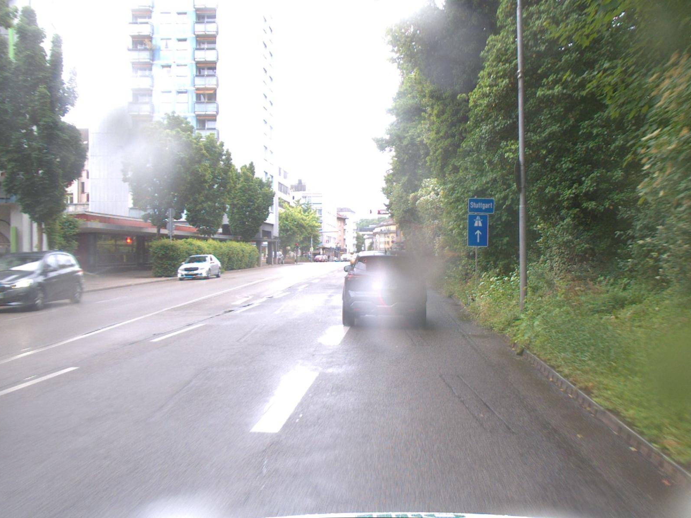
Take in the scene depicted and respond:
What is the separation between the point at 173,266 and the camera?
4437 centimetres

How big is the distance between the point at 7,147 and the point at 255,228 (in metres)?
47.3

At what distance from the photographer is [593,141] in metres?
12.6

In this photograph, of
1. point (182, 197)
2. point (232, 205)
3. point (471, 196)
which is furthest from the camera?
point (232, 205)

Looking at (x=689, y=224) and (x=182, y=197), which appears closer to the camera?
(x=689, y=224)

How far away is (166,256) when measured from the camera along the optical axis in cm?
4428

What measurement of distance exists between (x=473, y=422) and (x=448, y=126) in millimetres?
18980

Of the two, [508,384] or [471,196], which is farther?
[471,196]

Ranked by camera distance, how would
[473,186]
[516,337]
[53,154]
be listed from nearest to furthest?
[516,337]
[473,186]
[53,154]

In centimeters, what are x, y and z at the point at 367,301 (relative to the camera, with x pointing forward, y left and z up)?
(1403, -44, -82)

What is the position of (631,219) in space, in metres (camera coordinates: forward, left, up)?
(13.35, -5.56, 0.74)

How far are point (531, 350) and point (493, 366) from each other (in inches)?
50.0

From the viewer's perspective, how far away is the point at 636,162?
12263 mm

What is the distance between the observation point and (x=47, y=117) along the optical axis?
26.1m

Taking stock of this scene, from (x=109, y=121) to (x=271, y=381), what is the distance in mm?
75991

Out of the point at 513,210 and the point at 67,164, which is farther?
the point at 67,164

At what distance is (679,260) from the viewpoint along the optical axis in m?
8.91

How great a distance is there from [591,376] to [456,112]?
57.3 feet

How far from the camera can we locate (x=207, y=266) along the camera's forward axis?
41594mm

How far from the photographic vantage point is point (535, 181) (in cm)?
1335

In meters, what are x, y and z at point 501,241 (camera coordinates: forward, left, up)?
(20.38, -4.60, 0.49)

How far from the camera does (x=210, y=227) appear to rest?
59335mm

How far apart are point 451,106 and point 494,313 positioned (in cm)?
1052
